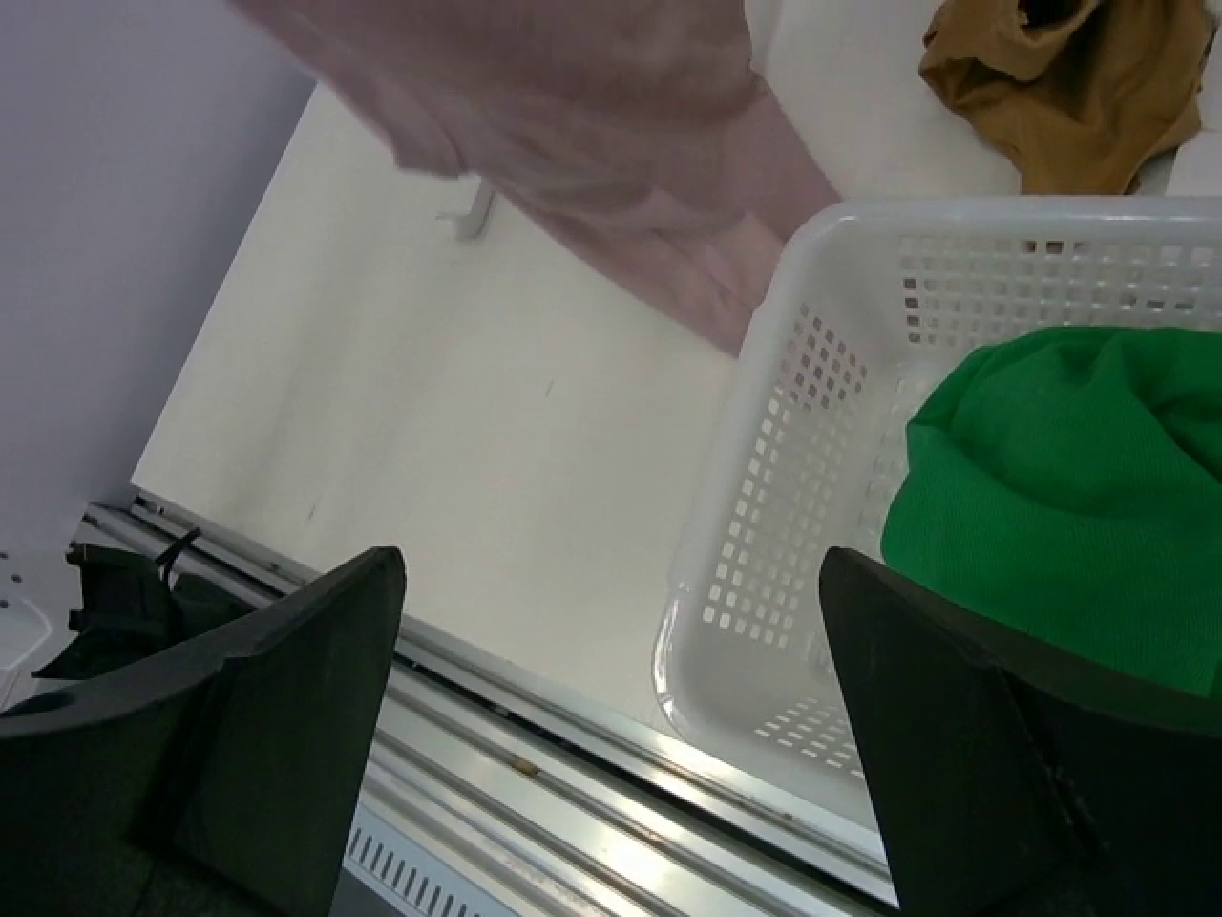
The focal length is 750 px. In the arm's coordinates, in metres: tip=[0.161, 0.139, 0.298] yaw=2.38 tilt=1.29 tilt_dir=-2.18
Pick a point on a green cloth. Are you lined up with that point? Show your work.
Green cloth: at (1058, 505)
Spot straight below the gripper: (875, 685)
Error right in the picture ~ 0.093 m
Error up in the picture ~ 0.050 m
Picture right, in the arm's axes = (cos(yaw), sin(yaw)) = (cos(2.38), sin(2.38)) = (-0.724, 0.690)
Picture up, in the arm's axes = (-sin(yaw), cos(yaw)) = (-0.690, -0.724)
Move = error right * picture right + error up * picture up = 0.093 * (-0.724, 0.690) + 0.050 * (-0.690, -0.724) = (-0.102, 0.028) m
Goal = tip + move = (0.161, 0.139) + (-0.102, 0.028) = (0.059, 0.167) m
Distance to move = sqrt((-0.102)**2 + 0.028**2) = 0.106 m
Lined up (within 0.02 m)? 0.106 >= 0.02, so no
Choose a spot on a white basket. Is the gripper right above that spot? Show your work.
White basket: at (884, 291)
Spot straight below the gripper: (875, 685)
Error right in the picture ~ 0.041 m
Error up in the picture ~ 0.186 m
Picture right, in the arm's axes = (cos(yaw), sin(yaw)) = (cos(2.38), sin(2.38)) = (-0.724, 0.690)
Picture up, in the arm's axes = (-sin(yaw), cos(yaw)) = (-0.690, -0.724)
Move = error right * picture right + error up * picture up = 0.041 * (-0.724, 0.690) + 0.186 * (-0.690, -0.724) = (-0.158, -0.106) m
Goal = tip + move = (0.161, 0.139) + (-0.158, -0.106) = (0.003, 0.033) m
Distance to move = sqrt((-0.158)**2 + (-0.106)**2) = 0.190 m
Lined up (within 0.02 m)? 0.190 >= 0.02, so no
